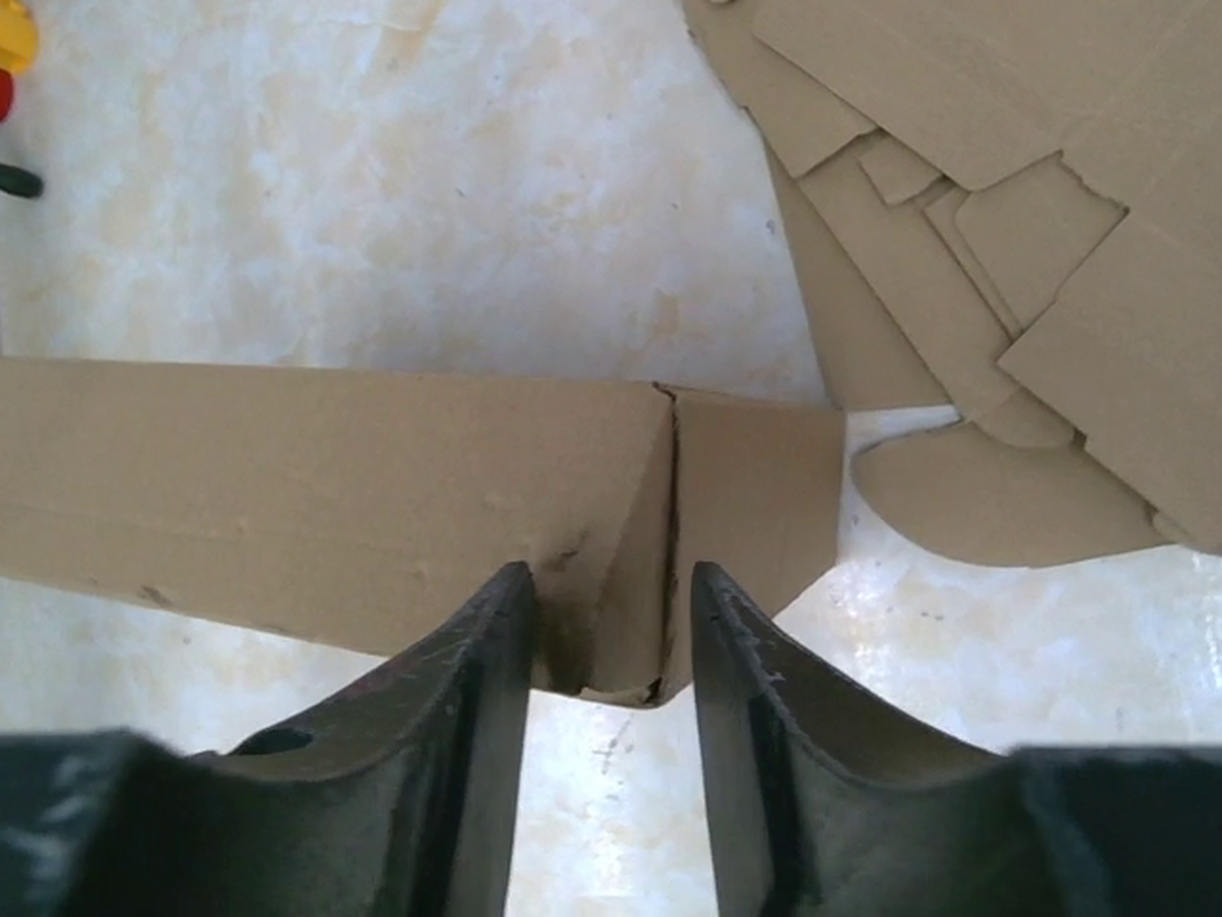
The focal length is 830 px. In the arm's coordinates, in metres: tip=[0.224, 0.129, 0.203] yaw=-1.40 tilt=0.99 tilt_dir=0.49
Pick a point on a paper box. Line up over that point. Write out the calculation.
Paper box: at (304, 505)
Spot straight below the gripper: (632, 574)
Error right in the image ≈ -0.080 m
Error up in the image ≈ 0.013 m
Image right, in the arm's axes = (cos(yaw), sin(yaw)) = (cos(-1.40), sin(-1.40)) = (0.170, -0.985)
Image up, in the arm's axes = (-sin(yaw), cos(yaw)) = (0.985, 0.170)
Move = error right × image right + error up × image up = -0.080 × (0.170, -0.985) + 0.013 × (0.985, 0.170) = (-0.001, 0.081) m
Goal = tip + move = (0.224, 0.129) + (-0.001, 0.081) = (0.223, 0.210) m
Length of the move = √((-0.001)² + 0.081²) = 0.081 m
Lined up before the move (within 0.02 m)? 0.081 ≥ 0.02, so no
